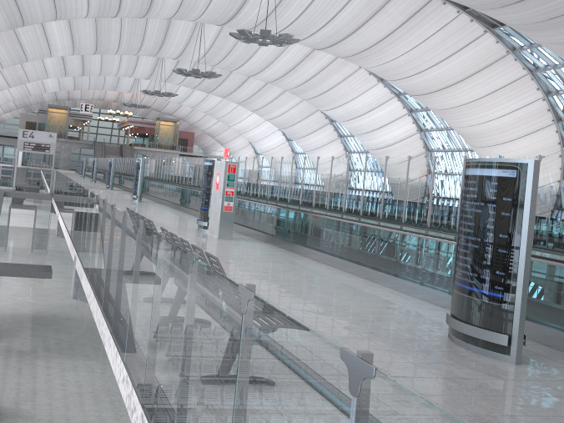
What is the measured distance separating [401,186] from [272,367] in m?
12.7

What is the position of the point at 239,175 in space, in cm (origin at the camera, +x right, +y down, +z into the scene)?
(-150, -128, 2622)

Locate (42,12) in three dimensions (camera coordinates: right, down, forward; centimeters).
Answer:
(-1461, -1218, 4393)

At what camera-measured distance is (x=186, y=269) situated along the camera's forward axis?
3690mm

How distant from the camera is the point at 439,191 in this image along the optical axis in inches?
531

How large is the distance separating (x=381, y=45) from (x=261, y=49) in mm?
16717

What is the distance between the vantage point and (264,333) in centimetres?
245

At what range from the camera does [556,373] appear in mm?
6809

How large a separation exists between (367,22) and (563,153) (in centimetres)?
1719

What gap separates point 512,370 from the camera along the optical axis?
6.71m

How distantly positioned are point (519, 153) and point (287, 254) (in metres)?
43.1

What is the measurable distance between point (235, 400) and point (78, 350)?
24.0 metres

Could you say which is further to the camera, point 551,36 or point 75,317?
point 551,36

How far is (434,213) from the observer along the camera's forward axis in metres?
13.6

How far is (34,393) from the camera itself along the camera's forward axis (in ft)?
66.5

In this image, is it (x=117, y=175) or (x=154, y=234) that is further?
(x=117, y=175)

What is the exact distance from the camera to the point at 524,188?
6.95m

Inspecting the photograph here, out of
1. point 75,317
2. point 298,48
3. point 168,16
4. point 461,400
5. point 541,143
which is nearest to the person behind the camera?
point 461,400

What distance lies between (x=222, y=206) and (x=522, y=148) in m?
41.5

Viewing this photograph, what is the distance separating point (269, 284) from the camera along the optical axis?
34.6 feet

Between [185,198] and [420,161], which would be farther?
[185,198]

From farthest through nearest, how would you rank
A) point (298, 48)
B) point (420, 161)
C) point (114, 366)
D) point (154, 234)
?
point (298, 48) → point (420, 161) → point (114, 366) → point (154, 234)

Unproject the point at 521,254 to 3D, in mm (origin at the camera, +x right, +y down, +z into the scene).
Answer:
(2192, 384, 6954)
